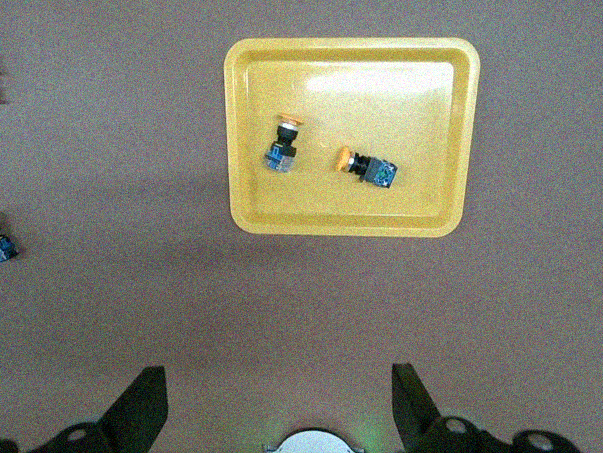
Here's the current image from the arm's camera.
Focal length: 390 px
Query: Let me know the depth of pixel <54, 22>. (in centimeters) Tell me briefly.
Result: Estimated at 53.4 centimetres.
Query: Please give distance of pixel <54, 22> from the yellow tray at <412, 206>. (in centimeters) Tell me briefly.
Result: About 56.7 centimetres apart.
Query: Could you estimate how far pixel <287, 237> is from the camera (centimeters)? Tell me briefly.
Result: Looks like 59.0 centimetres.
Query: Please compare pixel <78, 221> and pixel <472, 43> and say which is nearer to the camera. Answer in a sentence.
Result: The closer one is pixel <472, 43>.
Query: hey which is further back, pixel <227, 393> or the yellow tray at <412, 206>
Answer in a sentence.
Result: Pixel <227, 393> is the more distant one.
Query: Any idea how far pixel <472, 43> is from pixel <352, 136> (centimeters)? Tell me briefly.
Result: ~19.4 centimetres
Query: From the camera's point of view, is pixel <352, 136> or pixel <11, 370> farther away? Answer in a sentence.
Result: Pixel <11, 370> is the more distant one.
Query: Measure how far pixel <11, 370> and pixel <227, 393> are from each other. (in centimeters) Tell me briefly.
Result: About 40.1 centimetres apart.
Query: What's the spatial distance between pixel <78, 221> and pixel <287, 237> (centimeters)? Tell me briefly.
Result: Around 33.4 centimetres, point to point.
